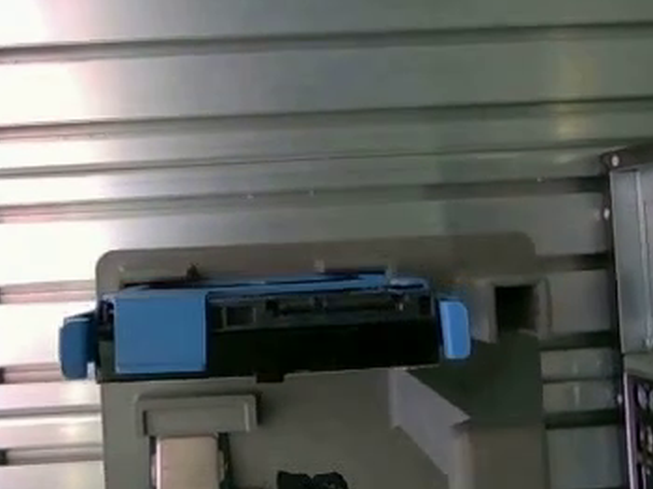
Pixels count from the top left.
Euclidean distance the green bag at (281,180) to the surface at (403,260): green bag not found
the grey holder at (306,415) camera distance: 14.3 inches
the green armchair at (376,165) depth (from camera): green armchair not found
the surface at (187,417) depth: 13.8 inches
